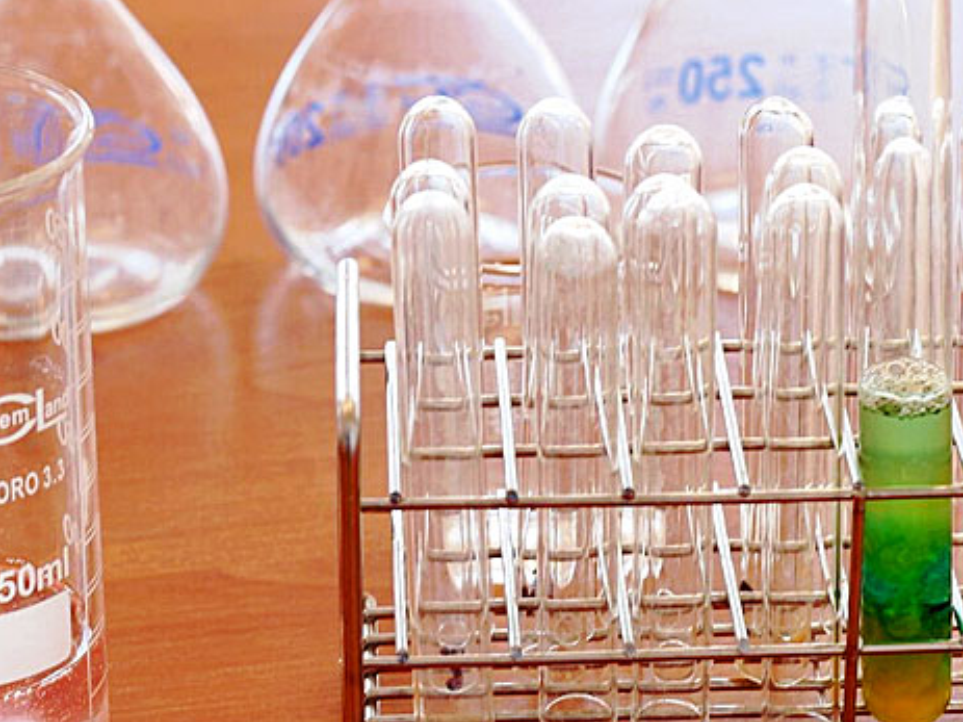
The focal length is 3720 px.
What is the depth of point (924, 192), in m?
0.678
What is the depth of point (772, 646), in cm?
68.7
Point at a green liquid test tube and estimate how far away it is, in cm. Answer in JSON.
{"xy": [907, 539], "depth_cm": 68.3}
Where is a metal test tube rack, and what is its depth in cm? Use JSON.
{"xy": [843, 654], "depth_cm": 68.0}
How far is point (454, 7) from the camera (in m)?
0.880
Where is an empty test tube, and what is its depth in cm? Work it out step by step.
Location: (758, 163)
Edge pixels: (741, 671), (770, 96)
Apparent size = √((770 − 741)² + (671 − 96)²) = 576 px
True size ≈ 10.8 cm
Depth = focal length × true size ÷ apparent size = 3720 × 10.8 ÷ 576 = 69.8 cm
